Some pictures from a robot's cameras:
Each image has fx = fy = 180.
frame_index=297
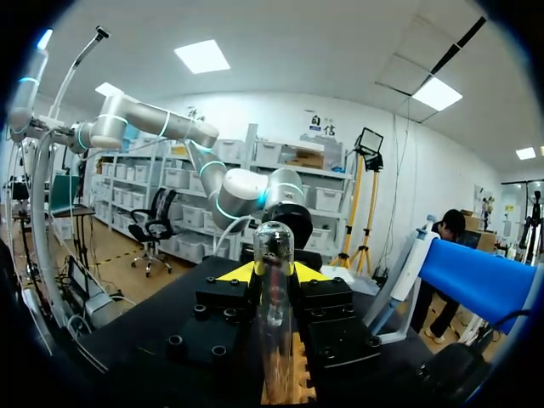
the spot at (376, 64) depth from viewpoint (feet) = 4.4
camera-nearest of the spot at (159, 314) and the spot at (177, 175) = spot at (159, 314)
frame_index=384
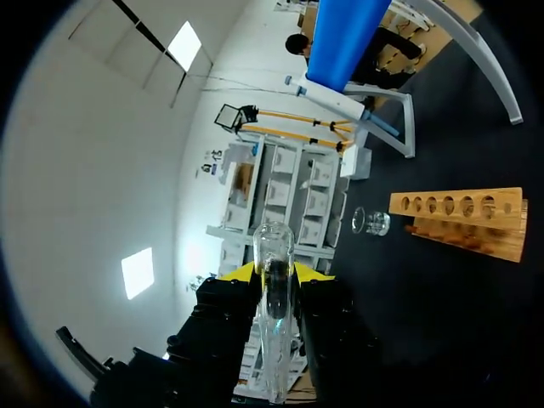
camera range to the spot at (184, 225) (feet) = 8.2
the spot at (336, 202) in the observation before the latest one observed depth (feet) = 5.9
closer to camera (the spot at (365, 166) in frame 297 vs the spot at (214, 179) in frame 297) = spot at (214, 179) in frame 297
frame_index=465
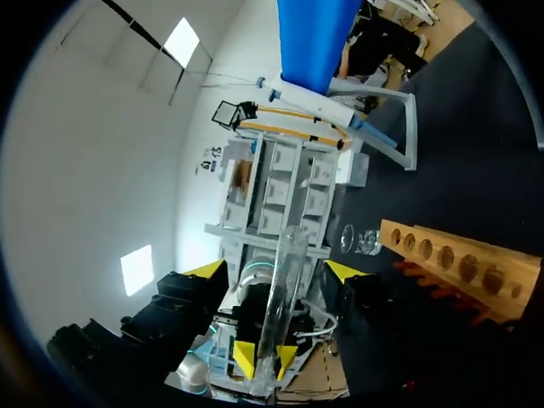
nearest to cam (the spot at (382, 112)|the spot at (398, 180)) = spot at (398, 180)
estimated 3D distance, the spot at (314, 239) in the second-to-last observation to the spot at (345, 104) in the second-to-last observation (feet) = 5.8
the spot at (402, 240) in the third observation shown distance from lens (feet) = 0.6
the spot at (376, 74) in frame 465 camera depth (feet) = 4.8
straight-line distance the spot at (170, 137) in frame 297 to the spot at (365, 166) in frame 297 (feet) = 6.9
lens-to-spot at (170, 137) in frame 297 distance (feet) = 1.7
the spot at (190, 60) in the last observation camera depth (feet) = 5.9
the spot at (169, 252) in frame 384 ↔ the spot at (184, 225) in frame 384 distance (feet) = 1.8
